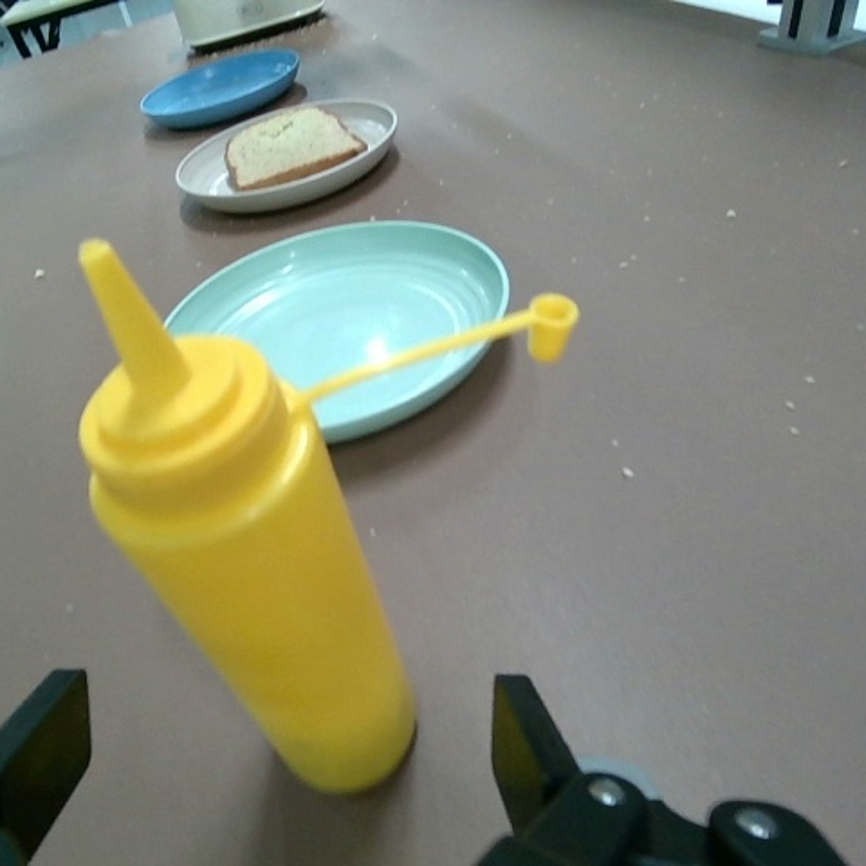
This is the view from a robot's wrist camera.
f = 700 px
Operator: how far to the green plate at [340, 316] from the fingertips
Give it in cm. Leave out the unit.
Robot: 28.0
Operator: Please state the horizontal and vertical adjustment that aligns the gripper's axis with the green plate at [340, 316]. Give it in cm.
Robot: right 1.1 and up 10.0
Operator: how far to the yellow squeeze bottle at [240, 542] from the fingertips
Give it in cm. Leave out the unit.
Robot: 5.4
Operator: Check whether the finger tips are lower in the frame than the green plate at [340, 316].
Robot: yes
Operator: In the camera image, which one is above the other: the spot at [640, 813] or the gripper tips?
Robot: the gripper tips
